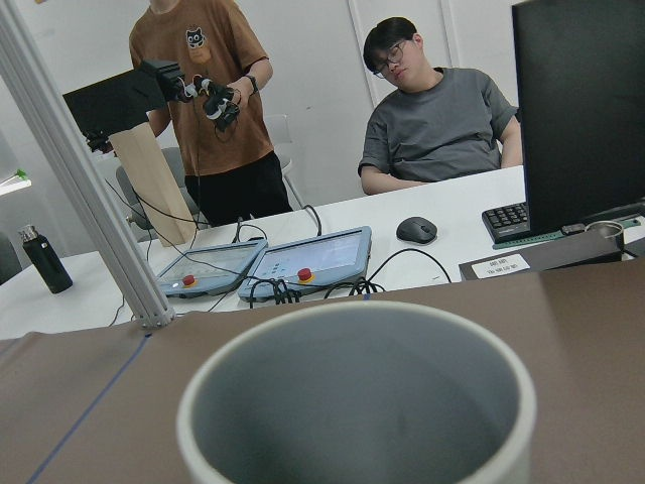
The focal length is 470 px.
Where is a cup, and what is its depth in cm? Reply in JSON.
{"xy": [359, 392], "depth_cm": 15.5}
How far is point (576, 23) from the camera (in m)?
0.562
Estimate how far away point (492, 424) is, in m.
0.125
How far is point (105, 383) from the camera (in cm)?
74.6
